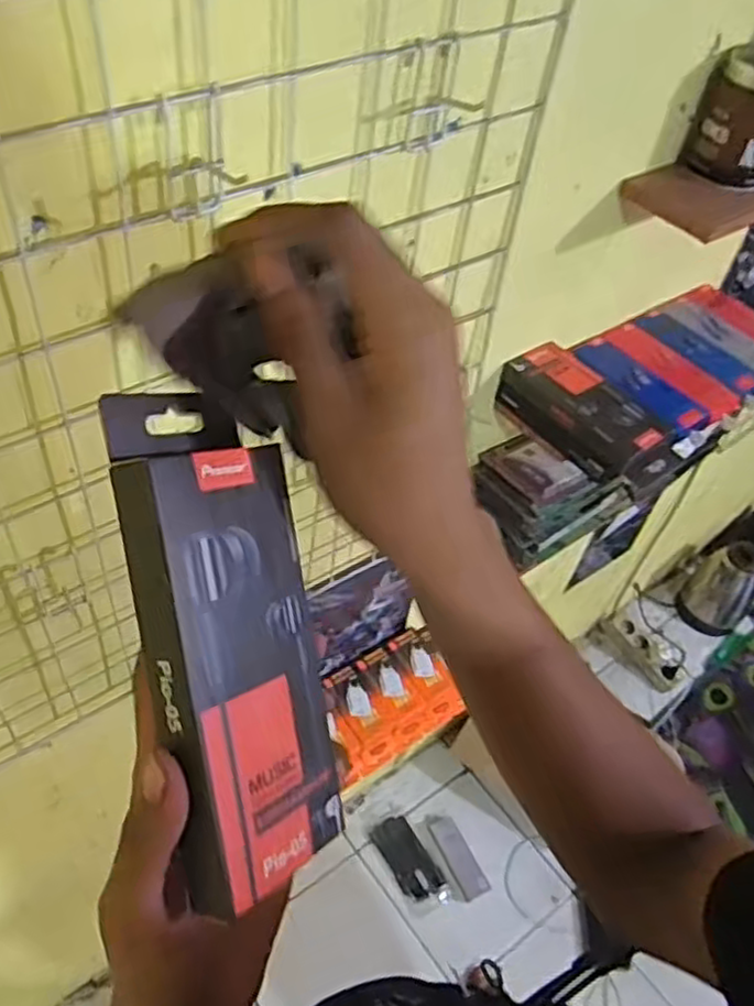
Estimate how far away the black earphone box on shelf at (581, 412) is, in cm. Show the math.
Edges: (508, 362), (638, 468)
Real size ≈ 16.8 cm
Apparent size = √((638 − 508)² + (468 − 362)²) = 168 px
Focal length ≈ 770 px
Distance = focal length × real size / apparent size = 770 × 16.8 / 168 = 77.0 cm
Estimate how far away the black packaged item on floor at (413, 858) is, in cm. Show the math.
Edges: (385, 817), (434, 897)
Real size ≈ 18.3 cm
Apparent size = √((434 − 385)² + (897 − 817)²) = 94 px
Distance = focal length × real size / apparent size = 770 × 18.3 / 94 = 149.9 cm
